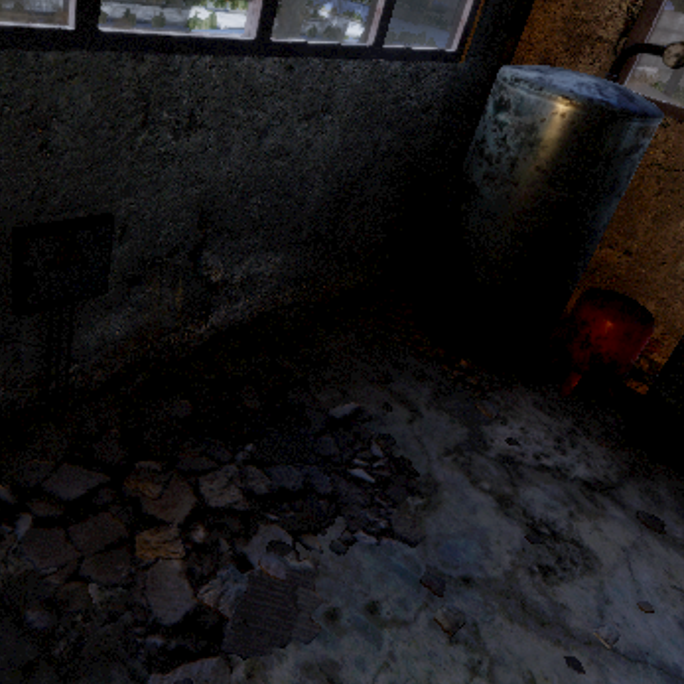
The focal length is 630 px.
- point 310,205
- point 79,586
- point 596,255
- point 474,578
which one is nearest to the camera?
point 79,586

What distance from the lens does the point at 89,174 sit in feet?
11.6

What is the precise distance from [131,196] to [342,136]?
207 cm

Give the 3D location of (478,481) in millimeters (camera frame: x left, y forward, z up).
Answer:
(-1010, 5231, -1042)

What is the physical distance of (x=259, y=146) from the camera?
4.51 meters

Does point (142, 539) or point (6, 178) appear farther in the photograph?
point (142, 539)

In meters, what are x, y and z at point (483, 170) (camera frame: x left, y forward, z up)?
(-1.27, 5.82, 1.60)

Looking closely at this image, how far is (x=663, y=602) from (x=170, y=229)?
4.21 m

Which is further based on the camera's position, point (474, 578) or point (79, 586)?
point (474, 578)

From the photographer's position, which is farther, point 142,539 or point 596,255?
point 596,255

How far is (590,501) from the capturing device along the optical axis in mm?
5433

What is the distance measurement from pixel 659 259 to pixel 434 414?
9.18 feet

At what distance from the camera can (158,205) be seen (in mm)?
4089

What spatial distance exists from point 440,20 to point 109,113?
39.8 m

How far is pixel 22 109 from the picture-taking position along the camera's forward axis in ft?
9.85

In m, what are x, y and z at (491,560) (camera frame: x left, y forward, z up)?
(-0.97, 4.64, -1.44)

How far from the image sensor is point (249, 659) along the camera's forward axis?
11.7ft

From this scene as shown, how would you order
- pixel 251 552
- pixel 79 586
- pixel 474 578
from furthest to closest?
pixel 474 578, pixel 251 552, pixel 79 586

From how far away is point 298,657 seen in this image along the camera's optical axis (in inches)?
145

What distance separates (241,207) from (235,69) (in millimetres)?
1112

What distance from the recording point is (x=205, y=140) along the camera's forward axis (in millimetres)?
4083

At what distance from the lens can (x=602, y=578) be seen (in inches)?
189

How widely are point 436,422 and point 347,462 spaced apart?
1.07 metres
